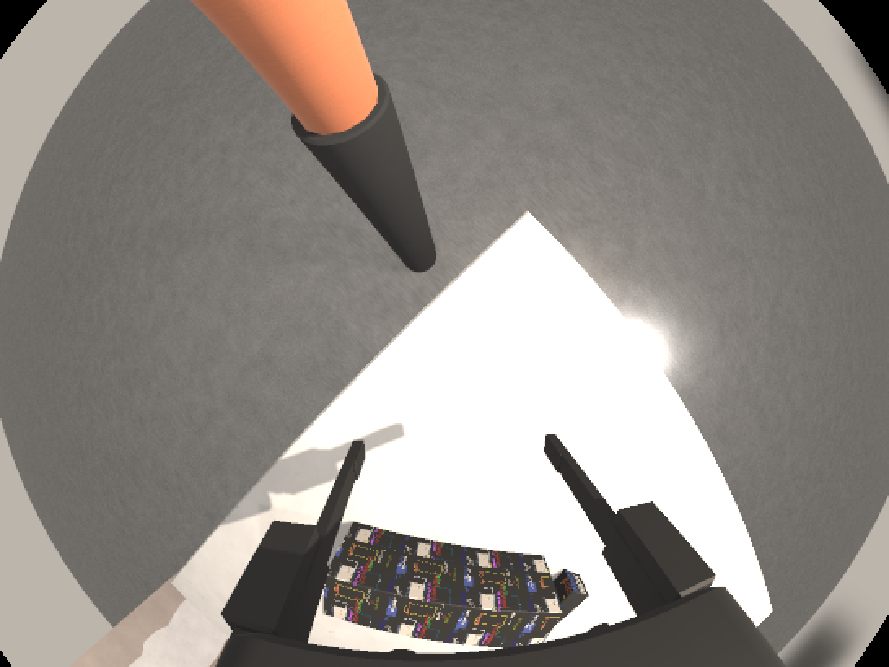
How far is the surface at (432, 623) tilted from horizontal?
0 degrees

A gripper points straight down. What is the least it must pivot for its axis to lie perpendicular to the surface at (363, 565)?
90 degrees

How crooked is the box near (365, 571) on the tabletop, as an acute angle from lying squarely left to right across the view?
12 degrees

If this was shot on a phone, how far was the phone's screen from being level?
2 degrees

